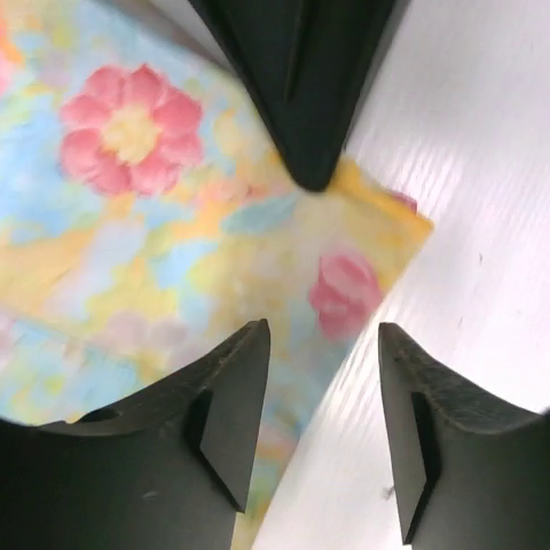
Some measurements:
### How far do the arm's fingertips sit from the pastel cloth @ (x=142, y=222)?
82 millimetres.

